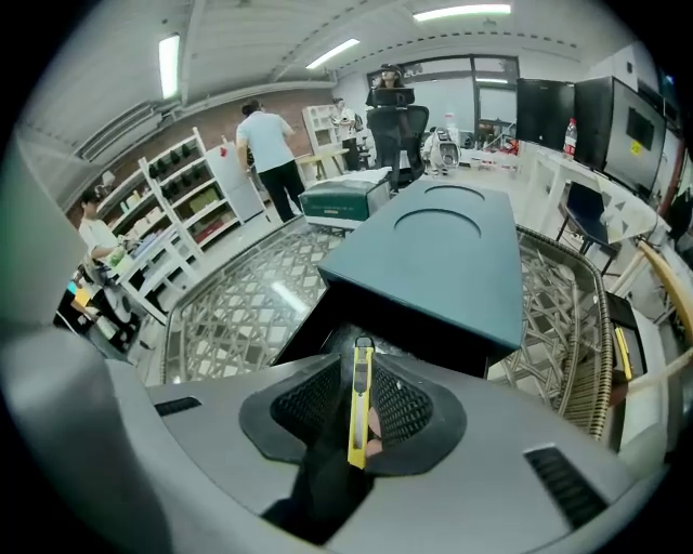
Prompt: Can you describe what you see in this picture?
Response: Your gripper is holding a yellow tool in front of a dark teal box on a glass-topped table, with people, shelves and office furniture in the room behind.

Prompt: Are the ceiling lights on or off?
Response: On

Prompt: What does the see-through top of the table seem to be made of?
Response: Glass

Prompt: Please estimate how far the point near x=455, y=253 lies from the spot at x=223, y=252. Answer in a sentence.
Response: The distance from the point near x=455, y=253 to the spot at x=223, y=252 is 290 centimetres.

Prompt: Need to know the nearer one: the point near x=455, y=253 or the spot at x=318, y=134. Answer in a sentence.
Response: In this photo, of the point near x=455, y=253 and the spot at x=318, y=134, the one closer to the camera is the point near x=455, y=253.

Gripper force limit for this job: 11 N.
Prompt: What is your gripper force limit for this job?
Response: 11 N

